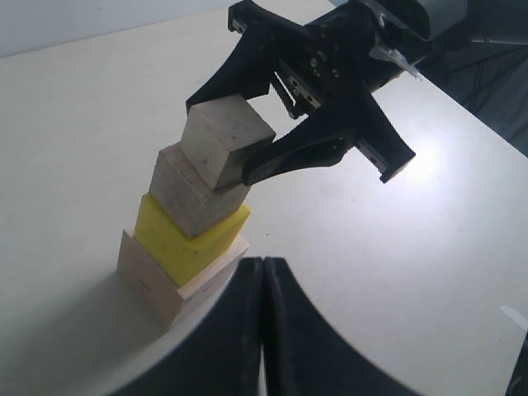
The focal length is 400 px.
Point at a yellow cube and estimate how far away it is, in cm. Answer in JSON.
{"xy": [180, 255], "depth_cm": 30.0}
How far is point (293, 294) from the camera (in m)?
0.093
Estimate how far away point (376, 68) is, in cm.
25.9
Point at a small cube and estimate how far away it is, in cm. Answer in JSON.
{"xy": [224, 132], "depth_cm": 23.7}
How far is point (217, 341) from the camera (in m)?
0.073
